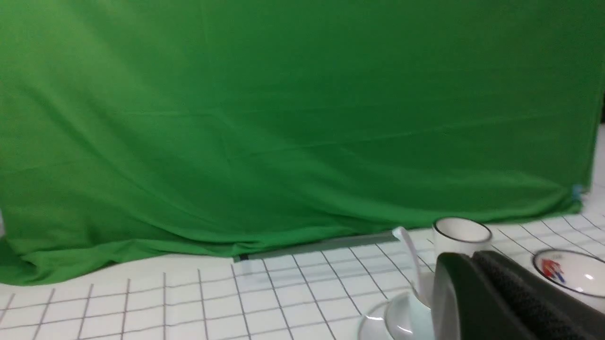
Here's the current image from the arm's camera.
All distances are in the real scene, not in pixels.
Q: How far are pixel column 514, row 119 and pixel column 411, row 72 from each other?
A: 8.8 inches
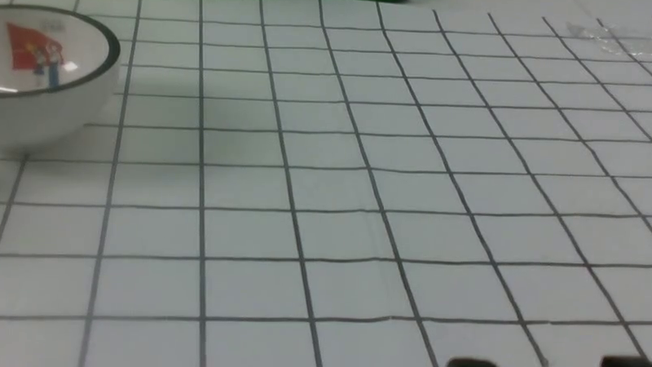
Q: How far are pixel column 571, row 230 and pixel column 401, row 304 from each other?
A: 4.7 inches
